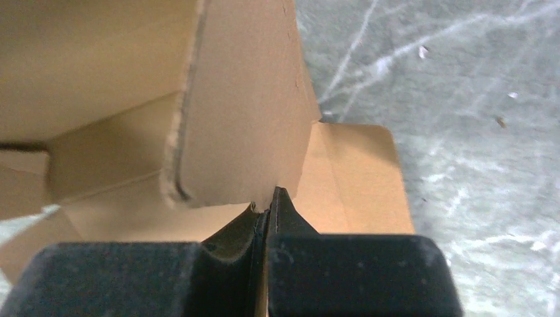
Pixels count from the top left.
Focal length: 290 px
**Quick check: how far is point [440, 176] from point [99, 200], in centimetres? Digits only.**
30.6

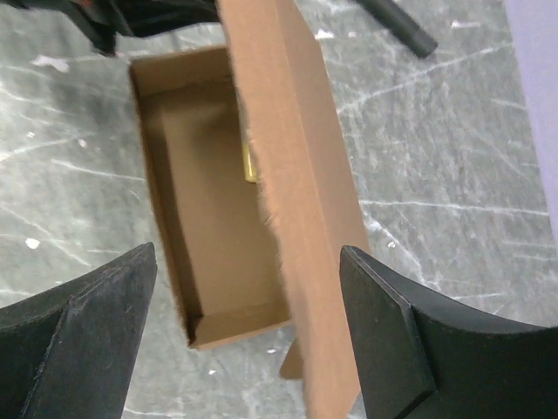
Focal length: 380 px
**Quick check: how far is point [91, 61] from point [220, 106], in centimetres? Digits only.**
13.6

